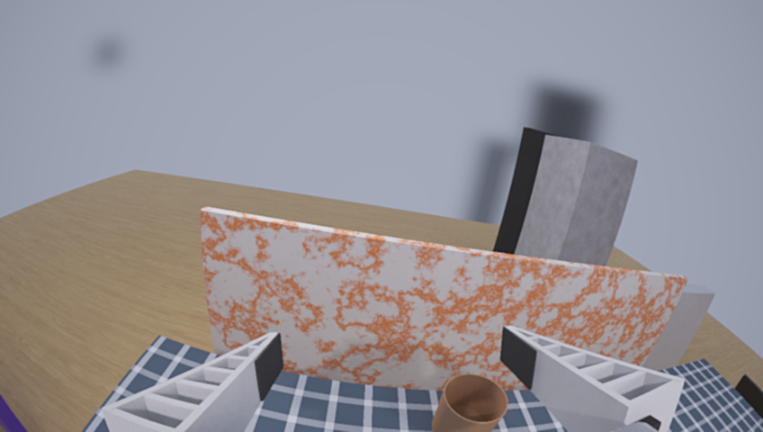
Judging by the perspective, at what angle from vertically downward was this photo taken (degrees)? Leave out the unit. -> 73
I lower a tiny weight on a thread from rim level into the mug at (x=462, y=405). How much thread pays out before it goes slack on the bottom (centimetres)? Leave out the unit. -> 5.9
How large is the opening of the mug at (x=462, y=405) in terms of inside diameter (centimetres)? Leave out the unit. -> 7.7
